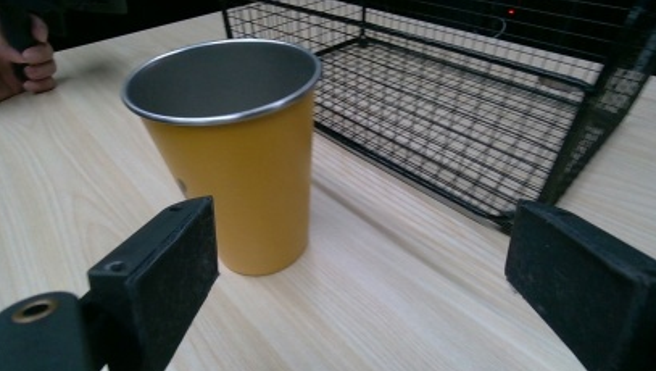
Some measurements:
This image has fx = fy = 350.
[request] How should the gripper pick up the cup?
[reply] Grip its sides gently, keeping it upright.
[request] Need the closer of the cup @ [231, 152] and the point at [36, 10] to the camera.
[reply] cup @ [231, 152]
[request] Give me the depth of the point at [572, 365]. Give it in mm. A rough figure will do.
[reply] 166
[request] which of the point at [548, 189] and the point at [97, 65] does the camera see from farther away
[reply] point at [97, 65]
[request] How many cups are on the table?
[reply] One.
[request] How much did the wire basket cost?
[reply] Can't tell from the photo.
